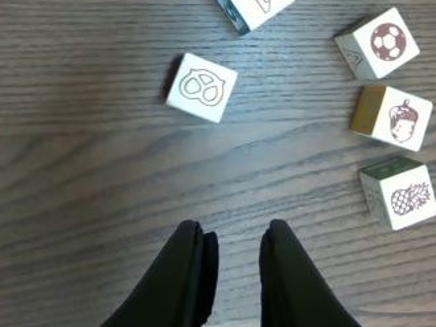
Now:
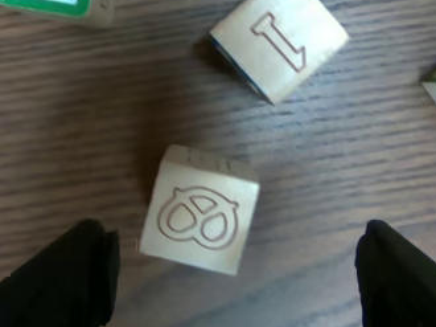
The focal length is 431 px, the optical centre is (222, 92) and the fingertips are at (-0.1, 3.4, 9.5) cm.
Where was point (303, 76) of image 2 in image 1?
[268, 15]
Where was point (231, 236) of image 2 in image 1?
[219, 99]
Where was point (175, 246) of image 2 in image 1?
[187, 102]
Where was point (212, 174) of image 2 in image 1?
[212, 63]
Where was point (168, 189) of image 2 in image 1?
[187, 69]
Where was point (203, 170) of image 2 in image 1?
[208, 61]
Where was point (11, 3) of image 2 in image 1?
out of view
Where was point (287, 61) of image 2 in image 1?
[260, 7]
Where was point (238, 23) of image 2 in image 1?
out of view
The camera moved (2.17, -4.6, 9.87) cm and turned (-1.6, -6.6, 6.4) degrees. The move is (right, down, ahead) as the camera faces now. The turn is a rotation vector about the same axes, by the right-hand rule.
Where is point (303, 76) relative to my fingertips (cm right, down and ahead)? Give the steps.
In image 1: (268, 15)
Lens distortion: small
Without the rotation = (268, 15) rotated by (1.6, 6.6, -6.4) degrees = (310, -7)
Parallax in y = -7 − 76 = -83 px
Pixels from centre = -7 − 92 = -99 px
Depth = (focal length × move down − pixels from centre × move ahead) / parallax = (431 × (-4.6) − (-99) × 9.87) / (-83) = (-1982.6 − (-977.13)) / (-83) = -1005.47 / (-83) = 12.1 cm
Right of the camera = (x − centre x) × depth / focal length = (303 − 222) × 12.1 / 431 = 2.3 cm
Down from the camera = (y − centre y) × depth / focal length = (76 − 92) × 12.1 / 431 = -0.4 cm
Offset = (right, down, depth) − fingertips = (2.3, -0.4, 12.1) − (-0.1, 3.4, 9.5) = (2.4, -3.8, 2.6) cm
Would the fingertips close on that exact spot? no
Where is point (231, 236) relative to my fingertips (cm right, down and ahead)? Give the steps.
In image 1: (219, 99)
Lens distortion: small
Without the rotation = (219, 99) rotated by (1.6, 6.6, -6.4) degrees = (269, 84)
Parallax in y = 84 − 236 = -152 px
Pixels from centre = 84 − 92 = -8 px
Depth = (focal length × move down − pixels from centre × move ahead) / parallax = (431 × (-4.6) − (-8) × 9.87) / (-152) = (-1982.6 − (-78.96)) / (-152) = -1903.64 / (-152) = 12.5 cm
Right of the camera = (x − centre x) × depth / focal length = (231 − 222) × 12.5 / 431 = 0.3 cm
Down from the camera = (y − centre y) × depth / focal length = (236 − 92) × 12.5 / 431 = 4.2 cm
Offset = (right, down, depth) − fingertips = (0.3, 4.2, 12.5) − (-0.1, 3.4, 9.5) = (0.4, 0.8, 3.0) cm
Would the fingertips close on that exact spot? no
